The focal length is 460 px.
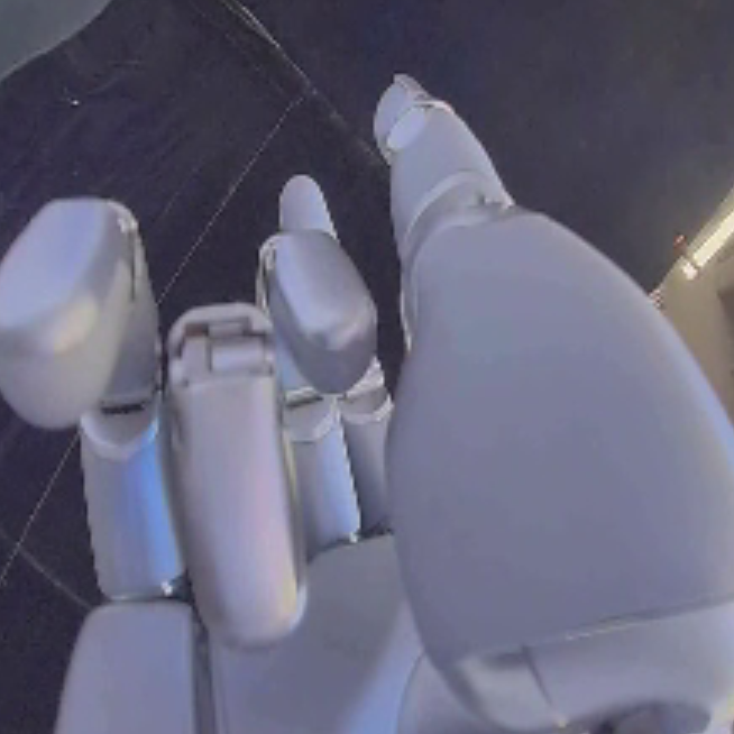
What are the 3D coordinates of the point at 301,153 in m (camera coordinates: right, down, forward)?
(-0.138, -0.337, 0.866)

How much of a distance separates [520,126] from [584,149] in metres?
0.160

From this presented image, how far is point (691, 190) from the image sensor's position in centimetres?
88.8

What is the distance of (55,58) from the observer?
588 millimetres

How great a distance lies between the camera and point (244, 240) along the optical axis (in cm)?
79.8

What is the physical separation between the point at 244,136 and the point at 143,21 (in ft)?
0.864

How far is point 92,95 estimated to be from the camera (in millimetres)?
643

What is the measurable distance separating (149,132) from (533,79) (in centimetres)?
75.8

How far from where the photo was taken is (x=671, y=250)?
0.967 metres

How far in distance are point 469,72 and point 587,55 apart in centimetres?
26.2

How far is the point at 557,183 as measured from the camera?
36.01 inches

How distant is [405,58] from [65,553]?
0.922m

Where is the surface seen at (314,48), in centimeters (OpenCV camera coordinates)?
(-12.1, -51.2, 83.2)

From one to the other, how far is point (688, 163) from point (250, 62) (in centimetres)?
102.4

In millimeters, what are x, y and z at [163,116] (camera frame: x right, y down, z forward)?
(-376, -339, 722)

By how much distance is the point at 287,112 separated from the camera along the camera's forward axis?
2.800 ft

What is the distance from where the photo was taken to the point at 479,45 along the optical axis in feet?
2.609

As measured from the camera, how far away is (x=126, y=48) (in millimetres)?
669
